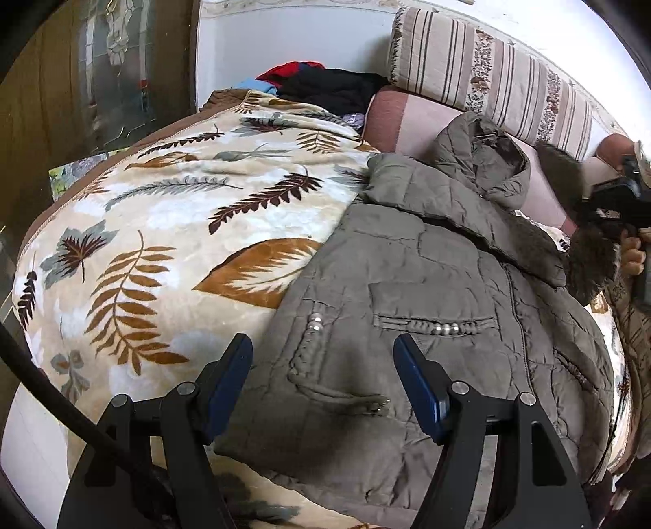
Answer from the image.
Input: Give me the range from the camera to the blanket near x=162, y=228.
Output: I'd say 11.0 inches.
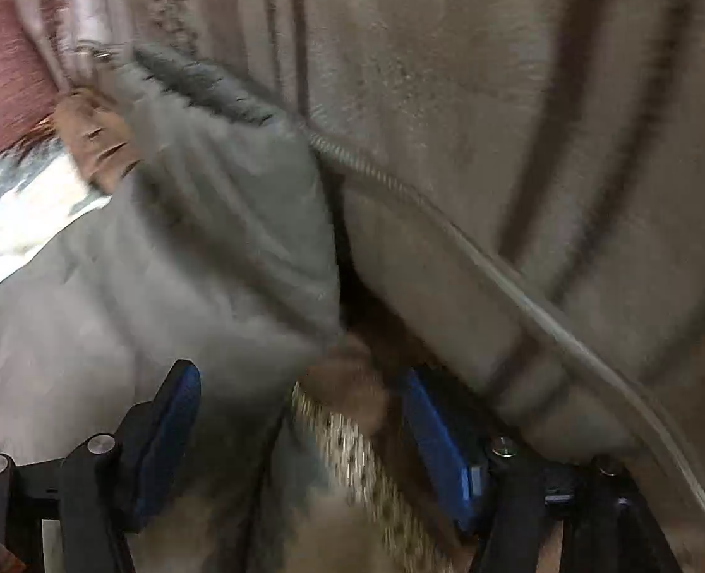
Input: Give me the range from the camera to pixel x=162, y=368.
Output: I'd say 5.0 inches.
